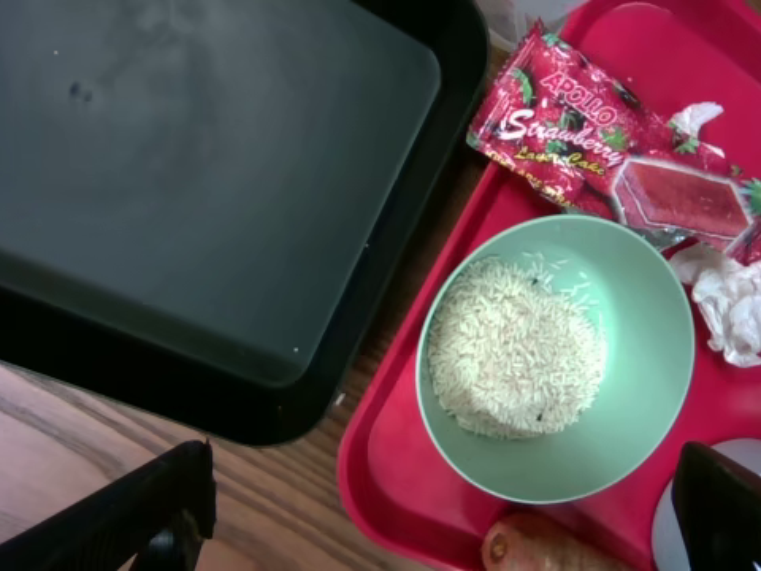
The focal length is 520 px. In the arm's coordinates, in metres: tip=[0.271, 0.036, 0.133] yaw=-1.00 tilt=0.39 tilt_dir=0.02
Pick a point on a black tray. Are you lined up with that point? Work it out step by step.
Black tray: at (132, 335)
Going straight down, the gripper lands at: (381, 321)
Offset right in the image ~ -0.103 m
Offset up in the image ~ -0.003 m
Image right, in the arm's axes = (cos(yaw), sin(yaw)) = (cos(-1.00), sin(-1.00)) = (0.540, -0.841)
Image up, in the arm's axes = (-sin(yaw), cos(yaw)) = (0.841, 0.540)
Move = offset right * image right + offset up * image up = -0.103 * (0.540, -0.841) + (-0.003) * (0.841, 0.540) = (-0.058, 0.085) m
Target = tip + move = (0.271, 0.036) + (-0.058, 0.085) = (0.213, 0.121) m
Length of the move = sqrt((-0.058)**2 + 0.085**2) = 0.103 m
Lined up (within 0.02 m)? 0.103 >= 0.02, so no
